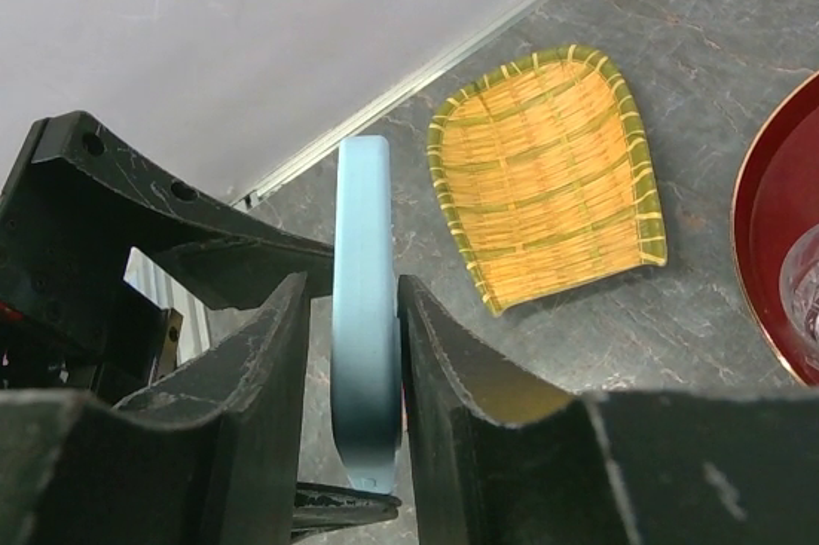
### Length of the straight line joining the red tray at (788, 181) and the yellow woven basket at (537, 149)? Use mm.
176 millimeters.

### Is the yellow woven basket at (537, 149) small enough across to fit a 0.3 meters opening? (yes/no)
Yes.

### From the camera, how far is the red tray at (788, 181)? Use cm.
38.4 centimeters.

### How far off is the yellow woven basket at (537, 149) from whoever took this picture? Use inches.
19.3 inches.

